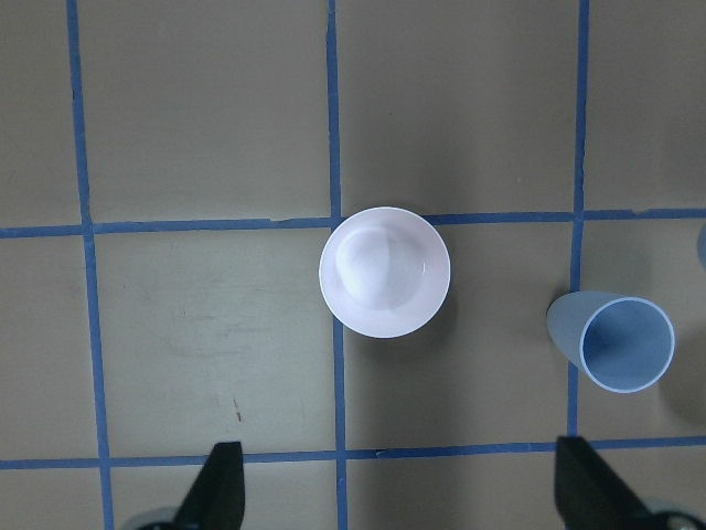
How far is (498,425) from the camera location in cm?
52.7

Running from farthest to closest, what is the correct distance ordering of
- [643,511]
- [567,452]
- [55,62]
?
1. [55,62]
2. [567,452]
3. [643,511]

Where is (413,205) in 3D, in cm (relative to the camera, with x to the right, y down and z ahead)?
(5.4, -5.7, 50.1)

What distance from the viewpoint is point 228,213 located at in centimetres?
49.8

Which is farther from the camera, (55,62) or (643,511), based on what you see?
(55,62)

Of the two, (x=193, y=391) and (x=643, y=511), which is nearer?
(x=643, y=511)

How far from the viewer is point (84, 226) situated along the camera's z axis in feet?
1.626

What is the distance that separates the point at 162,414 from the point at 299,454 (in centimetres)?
14.5

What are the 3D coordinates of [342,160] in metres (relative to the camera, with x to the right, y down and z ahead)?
(-0.015, -0.100, 0.495)

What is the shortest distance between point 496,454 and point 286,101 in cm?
41.5

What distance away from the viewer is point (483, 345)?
1.700 ft

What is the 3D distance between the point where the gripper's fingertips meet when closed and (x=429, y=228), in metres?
0.331

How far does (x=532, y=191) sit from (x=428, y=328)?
0.170 m

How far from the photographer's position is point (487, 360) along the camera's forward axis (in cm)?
52.0

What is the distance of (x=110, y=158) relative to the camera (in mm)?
489

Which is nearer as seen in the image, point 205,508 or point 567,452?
point 205,508

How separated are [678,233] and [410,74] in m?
0.311

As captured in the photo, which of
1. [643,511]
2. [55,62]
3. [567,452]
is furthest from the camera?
[55,62]

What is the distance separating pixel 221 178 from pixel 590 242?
1.215 ft

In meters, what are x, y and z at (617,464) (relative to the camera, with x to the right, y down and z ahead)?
(0.273, 0.211, 0.536)

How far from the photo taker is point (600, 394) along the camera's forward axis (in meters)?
0.527

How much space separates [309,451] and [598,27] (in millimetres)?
506

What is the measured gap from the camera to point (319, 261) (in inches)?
19.88

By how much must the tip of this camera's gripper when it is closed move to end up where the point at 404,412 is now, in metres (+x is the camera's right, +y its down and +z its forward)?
(0.036, 0.093, 0.363)

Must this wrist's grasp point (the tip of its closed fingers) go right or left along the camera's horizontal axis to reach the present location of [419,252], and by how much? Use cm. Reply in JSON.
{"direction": "right", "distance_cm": 4.8}

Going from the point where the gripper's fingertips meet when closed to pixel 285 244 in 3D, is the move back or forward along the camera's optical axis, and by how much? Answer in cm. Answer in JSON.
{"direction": "forward", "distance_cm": 34.2}

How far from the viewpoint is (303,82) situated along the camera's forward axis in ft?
1.596
